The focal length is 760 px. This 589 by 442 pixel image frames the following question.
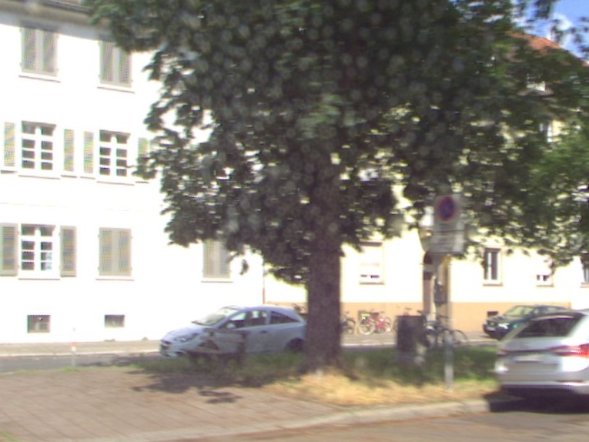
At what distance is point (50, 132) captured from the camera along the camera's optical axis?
1179 inches

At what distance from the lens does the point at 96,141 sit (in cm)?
2719

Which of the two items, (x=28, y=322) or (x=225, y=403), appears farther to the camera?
(x=28, y=322)

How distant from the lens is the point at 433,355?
690 inches

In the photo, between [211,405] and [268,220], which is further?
[268,220]

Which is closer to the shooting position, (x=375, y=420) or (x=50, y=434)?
(x=50, y=434)

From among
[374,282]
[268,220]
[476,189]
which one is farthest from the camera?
[374,282]

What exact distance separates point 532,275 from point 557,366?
28424mm

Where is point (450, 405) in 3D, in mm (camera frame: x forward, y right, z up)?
(10748, 2287, -2580)

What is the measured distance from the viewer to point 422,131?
38.1ft

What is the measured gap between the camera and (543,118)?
1192 cm

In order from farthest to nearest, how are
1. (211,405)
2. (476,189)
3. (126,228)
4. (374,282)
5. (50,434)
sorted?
(374,282), (126,228), (476,189), (211,405), (50,434)

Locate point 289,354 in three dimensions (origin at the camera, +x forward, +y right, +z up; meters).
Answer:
(17.25, -0.11, -2.96)

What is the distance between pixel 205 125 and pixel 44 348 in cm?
1524

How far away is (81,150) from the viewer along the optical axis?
2694cm

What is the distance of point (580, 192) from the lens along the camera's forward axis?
771 inches

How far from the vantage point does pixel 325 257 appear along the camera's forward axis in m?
12.5

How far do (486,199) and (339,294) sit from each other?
11.4 ft

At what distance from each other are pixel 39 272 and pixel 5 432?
17913 mm

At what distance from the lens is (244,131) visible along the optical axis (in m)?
12.1

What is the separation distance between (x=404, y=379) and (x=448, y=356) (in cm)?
478

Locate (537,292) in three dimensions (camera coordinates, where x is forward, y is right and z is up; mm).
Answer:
(37085, 12151, -3452)

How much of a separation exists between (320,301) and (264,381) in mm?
1571
